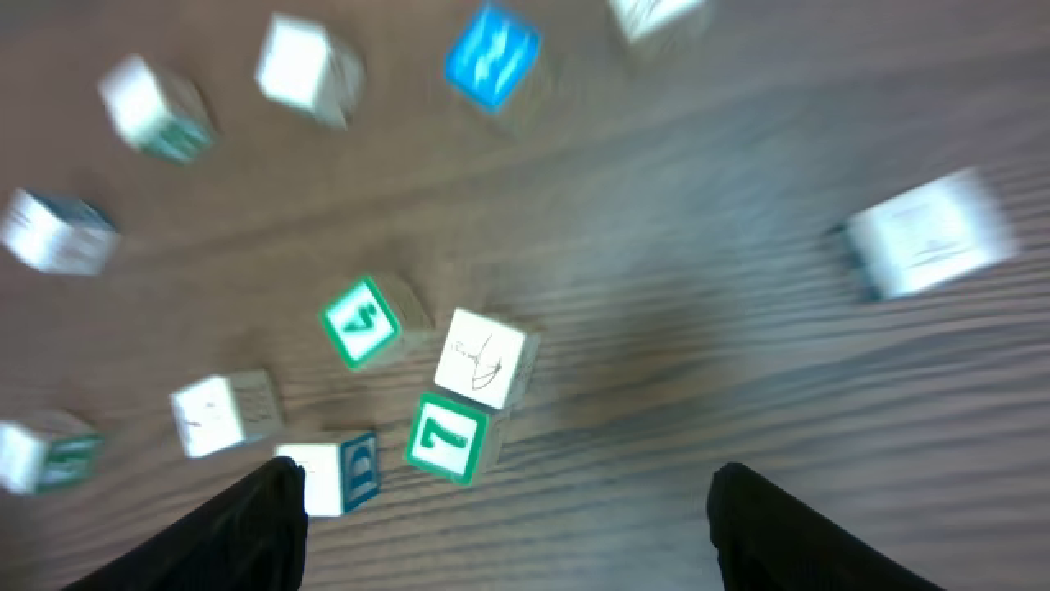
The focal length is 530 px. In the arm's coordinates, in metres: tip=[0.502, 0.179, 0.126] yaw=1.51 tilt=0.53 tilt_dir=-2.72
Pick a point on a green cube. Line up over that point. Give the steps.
Green cube: at (373, 320)
Going straight down, the gripper lands at: (603, 391)
Gap right in the picture ≈ -0.089 m
Gap up in the picture ≈ 0.028 m
Picture right, in the arm's axes = (cos(yaw), sin(yaw)) = (cos(1.51), sin(1.51)) = (0.061, 0.998)
Picture up, in the arm's axes = (-sin(yaw), cos(yaw)) = (-0.998, 0.061)
Move = gap right × picture right + gap up × picture up = -0.089 × (0.061, 0.998) + 0.028 × (-0.998, 0.061) = (-0.033, -0.087) m
Goal = tip + move = (0.502, 0.179) + (-0.033, -0.087) = (0.469, 0.092) m
Distance to move = √((-0.033)² + (-0.087)²) = 0.093 m
Lined up to begin with (within 0.02 m)? 0.093 ≥ 0.02, so no
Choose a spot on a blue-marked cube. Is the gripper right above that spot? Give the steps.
Blue-marked cube: at (497, 71)
Going straight down, the gripper lands at: (603, 391)
Gap right in the picture ≈ -0.037 m
Gap up in the picture ≈ 0.123 m
Picture right, in the arm's axes = (cos(yaw), sin(yaw)) = (cos(1.51), sin(1.51)) = (0.061, 0.998)
Picture up, in the arm's axes = (-sin(yaw), cos(yaw)) = (-0.998, 0.061)
Move = gap right × picture right + gap up × picture up = -0.037 × (0.061, 0.998) + 0.123 × (-0.998, 0.061) = (-0.125, -0.029) m
Goal = tip + move = (0.502, 0.179) + (-0.125, -0.029) = (0.377, 0.150) m
Distance to move = √((-0.125)² + (-0.029)²) = 0.128 m
Lined up (within 0.02 m)? 0.128 ≥ 0.02, so no
